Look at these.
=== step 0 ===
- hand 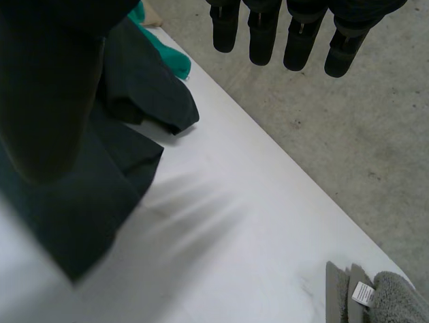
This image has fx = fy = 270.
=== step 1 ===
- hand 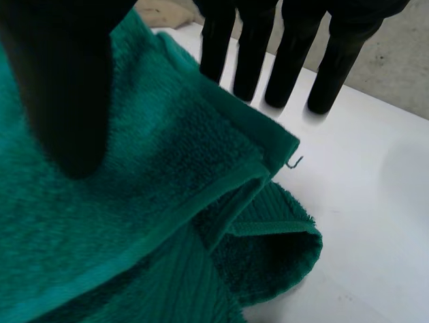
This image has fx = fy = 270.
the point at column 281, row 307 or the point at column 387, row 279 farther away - The point at column 387, row 279
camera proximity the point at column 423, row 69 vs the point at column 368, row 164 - The point at column 368, row 164
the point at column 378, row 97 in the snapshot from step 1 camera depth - 590 millimeters
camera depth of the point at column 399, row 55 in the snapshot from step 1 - 541 millimeters
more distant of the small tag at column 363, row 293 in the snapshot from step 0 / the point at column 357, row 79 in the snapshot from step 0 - The point at column 357, row 79 in the snapshot from step 0
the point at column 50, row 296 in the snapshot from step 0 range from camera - 159 millimeters
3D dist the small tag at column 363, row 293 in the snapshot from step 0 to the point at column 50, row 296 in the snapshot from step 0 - 360 millimeters
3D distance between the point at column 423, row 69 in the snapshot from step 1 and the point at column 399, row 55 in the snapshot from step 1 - 51 millimeters
